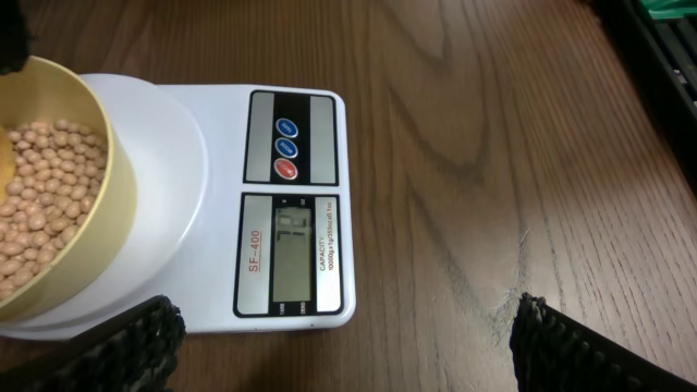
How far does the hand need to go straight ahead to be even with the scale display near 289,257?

86 mm.

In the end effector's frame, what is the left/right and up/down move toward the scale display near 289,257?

33 mm left, 42 mm down.

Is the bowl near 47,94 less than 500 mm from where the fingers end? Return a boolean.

True

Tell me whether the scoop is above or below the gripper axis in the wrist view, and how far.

19 mm up.

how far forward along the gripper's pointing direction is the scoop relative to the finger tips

95 mm.

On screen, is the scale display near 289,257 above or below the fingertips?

Above.

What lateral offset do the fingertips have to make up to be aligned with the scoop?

169 mm left.

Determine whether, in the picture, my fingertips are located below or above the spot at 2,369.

Above.

